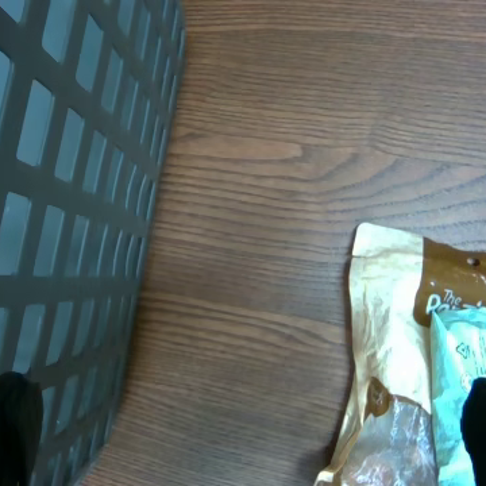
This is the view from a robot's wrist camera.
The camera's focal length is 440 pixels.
Q: Assuming the camera doesn't move, which way should the tan snack bag at <417, 277> be pushed sideways so it sits in the horizontal centre of the image?
A: left
Q: Is advancing the gripper 300 mm too little to take its fingertips up to the tan snack bag at <417, 277>? Return a boolean.
A: False
